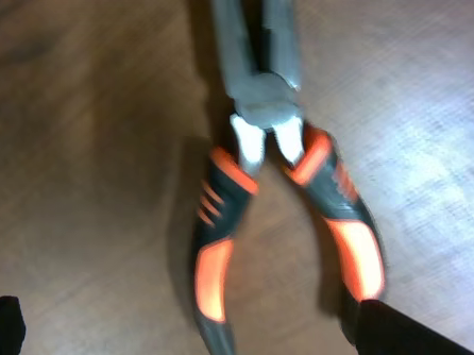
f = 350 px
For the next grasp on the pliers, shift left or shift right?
right
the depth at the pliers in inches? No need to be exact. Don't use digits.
four inches
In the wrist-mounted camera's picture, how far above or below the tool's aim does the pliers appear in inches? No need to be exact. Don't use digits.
up two inches
